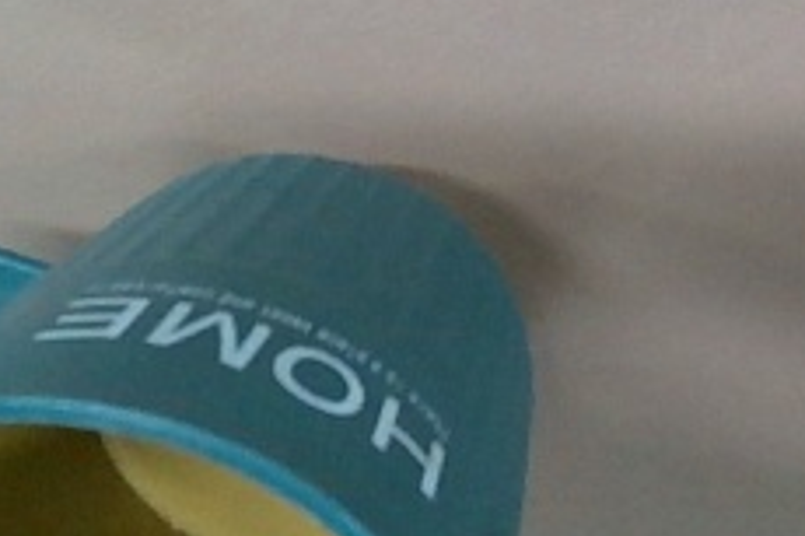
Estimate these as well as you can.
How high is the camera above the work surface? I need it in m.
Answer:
roughly 0.229 m
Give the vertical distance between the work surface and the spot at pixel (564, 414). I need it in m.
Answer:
roughly 0.000 m
